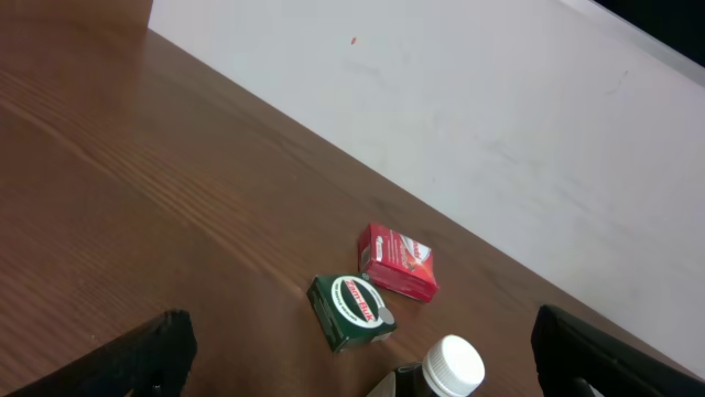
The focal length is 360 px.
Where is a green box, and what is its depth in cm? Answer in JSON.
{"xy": [356, 319], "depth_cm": 30.1}
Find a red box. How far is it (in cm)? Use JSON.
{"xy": [394, 259], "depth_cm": 38.2}
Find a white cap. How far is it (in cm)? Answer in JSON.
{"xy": [454, 367], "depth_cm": 19.2}
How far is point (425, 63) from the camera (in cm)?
54.8
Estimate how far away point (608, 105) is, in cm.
50.6
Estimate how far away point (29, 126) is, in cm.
33.1
